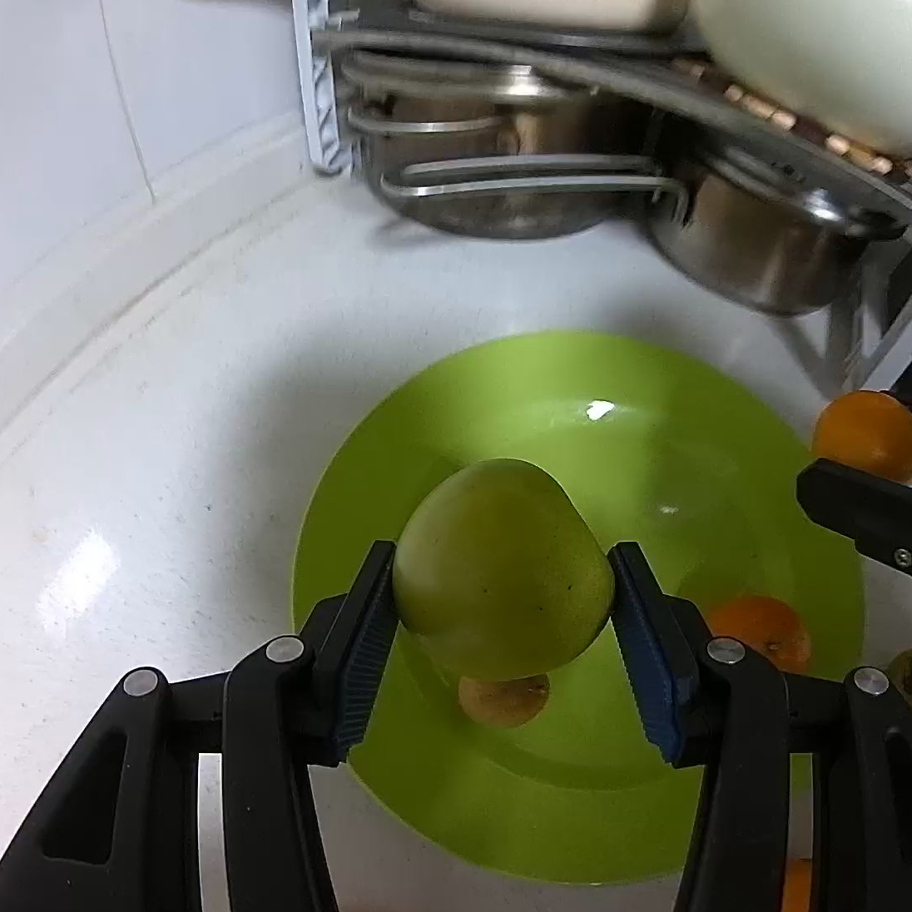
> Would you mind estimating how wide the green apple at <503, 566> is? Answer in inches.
roughly 1.6 in
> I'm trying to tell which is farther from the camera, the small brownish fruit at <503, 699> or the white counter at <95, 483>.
the white counter
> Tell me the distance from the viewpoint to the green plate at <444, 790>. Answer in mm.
roughly 126 mm
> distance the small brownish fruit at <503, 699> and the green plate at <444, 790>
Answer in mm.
roughly 36 mm
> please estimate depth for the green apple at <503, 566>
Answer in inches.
roughly 3.5 in
